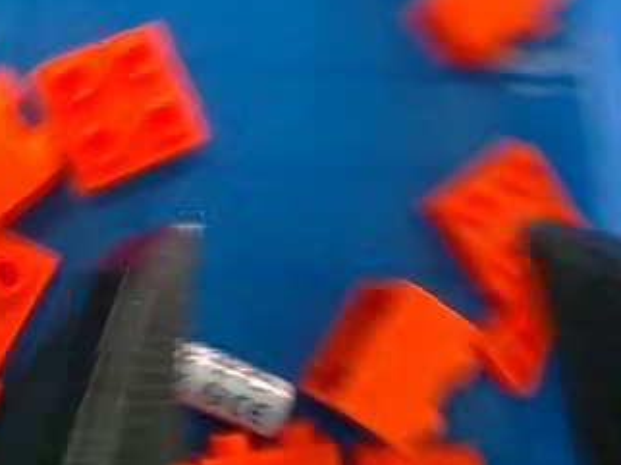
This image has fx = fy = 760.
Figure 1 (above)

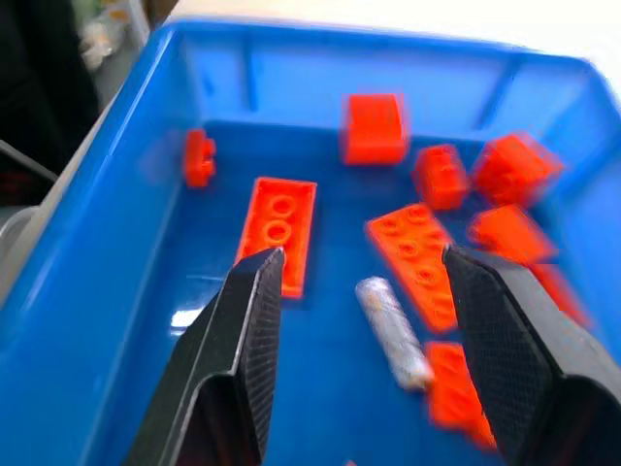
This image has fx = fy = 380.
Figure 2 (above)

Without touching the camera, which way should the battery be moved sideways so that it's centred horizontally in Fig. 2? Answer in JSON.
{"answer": "left"}
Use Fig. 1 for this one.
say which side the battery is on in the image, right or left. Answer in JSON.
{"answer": "left"}
